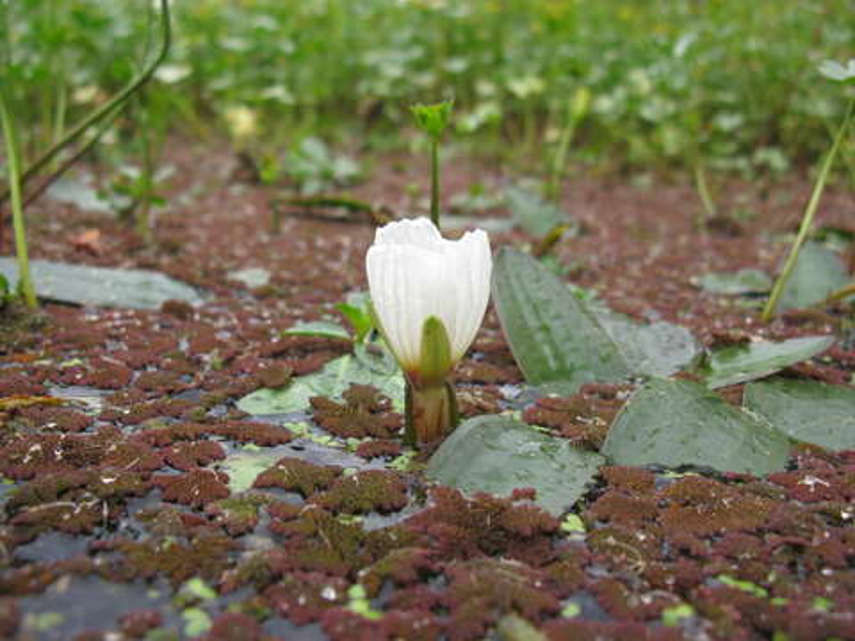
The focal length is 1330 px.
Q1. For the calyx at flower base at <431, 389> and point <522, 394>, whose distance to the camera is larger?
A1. The more distant is point <522, 394>.

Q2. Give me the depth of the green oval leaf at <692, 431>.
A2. Roughly 298 millimeters from the viewpoint.

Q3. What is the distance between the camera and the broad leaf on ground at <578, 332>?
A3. The broad leaf on ground at <578, 332> sits about 356 millimeters away.

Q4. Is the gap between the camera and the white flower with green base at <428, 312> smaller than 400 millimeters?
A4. Yes

